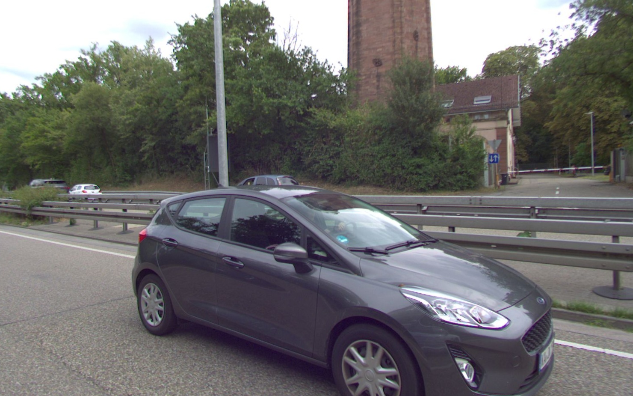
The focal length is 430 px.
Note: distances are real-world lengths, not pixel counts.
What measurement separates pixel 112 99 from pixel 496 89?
3959cm

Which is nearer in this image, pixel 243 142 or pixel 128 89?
pixel 243 142

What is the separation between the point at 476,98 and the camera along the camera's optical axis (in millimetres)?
42069

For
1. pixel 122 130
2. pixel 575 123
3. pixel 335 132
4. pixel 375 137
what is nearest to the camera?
pixel 375 137

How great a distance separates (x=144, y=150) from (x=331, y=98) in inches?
1079

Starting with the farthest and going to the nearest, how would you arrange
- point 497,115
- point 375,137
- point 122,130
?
point 122,130 → point 497,115 → point 375,137

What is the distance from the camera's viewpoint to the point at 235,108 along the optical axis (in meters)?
30.5

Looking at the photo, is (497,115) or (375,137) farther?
(497,115)

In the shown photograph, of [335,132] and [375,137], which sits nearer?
[375,137]

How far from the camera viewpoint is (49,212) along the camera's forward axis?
16.3 meters

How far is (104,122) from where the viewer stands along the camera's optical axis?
46604 millimetres

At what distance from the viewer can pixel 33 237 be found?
33.2 feet

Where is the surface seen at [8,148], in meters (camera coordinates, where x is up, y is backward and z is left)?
(8.18, -68.89, 52.42)

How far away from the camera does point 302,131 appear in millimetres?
32405

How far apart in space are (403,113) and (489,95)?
22.2 meters

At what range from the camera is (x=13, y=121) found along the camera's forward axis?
204 feet

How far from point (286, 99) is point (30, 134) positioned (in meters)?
47.1

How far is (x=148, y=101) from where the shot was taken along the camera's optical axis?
39072 millimetres

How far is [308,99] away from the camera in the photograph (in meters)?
29.9

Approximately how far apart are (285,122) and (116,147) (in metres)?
26.3

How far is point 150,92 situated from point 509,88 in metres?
34.6

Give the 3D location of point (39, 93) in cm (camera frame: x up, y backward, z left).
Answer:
(1605, -6451, 4407)

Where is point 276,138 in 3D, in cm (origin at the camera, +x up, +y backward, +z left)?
(438, -3227, 303)
